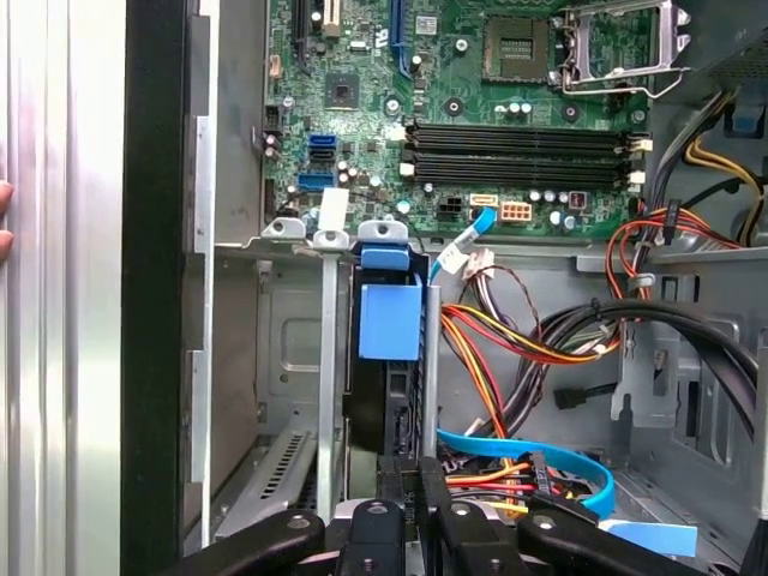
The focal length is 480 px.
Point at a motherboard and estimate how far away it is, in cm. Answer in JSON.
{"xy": [425, 107], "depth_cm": 30.1}
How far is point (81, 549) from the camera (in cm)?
32.9
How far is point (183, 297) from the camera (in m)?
0.15
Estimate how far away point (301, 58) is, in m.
0.29
